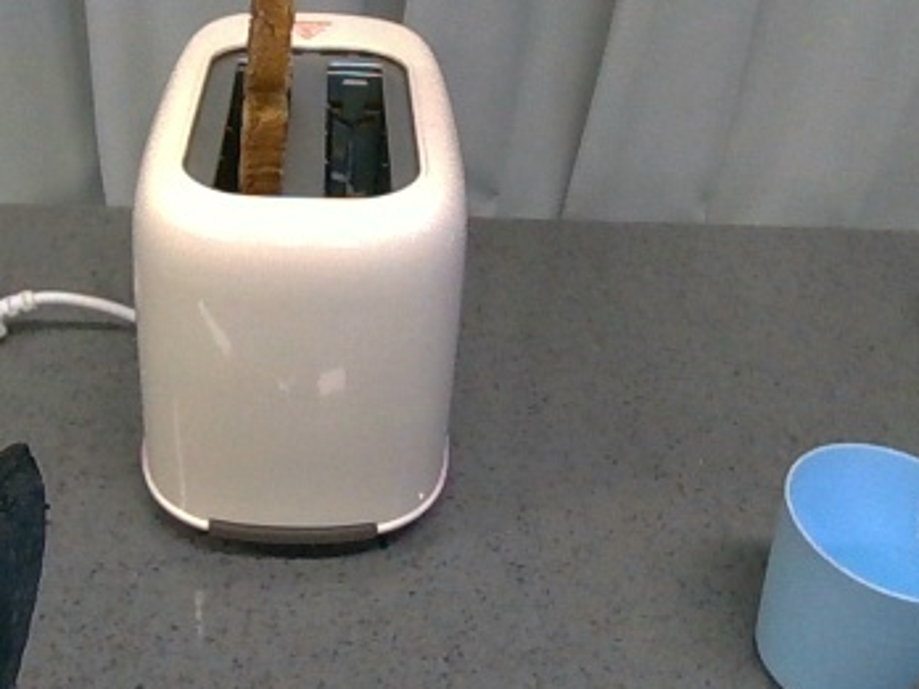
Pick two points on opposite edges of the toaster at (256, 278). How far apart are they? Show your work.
Actual span ≈ 12.1 cm
Endpoints: (136, 278), (460, 278)
Span in pixels = 460 - 136 = 324 px
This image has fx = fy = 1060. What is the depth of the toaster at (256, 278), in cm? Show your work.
Depth = focal length * actual span / span in pixels = 1060 * 12.1 / 324 = 39.6 cm
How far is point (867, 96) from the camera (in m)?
0.663
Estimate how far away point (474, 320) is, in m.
0.609
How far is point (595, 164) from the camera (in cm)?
68.4
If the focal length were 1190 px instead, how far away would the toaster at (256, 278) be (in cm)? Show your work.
Depth = focal length * actual span / span in pixels = 1190 * 12.1 / 324 = 44.4 cm
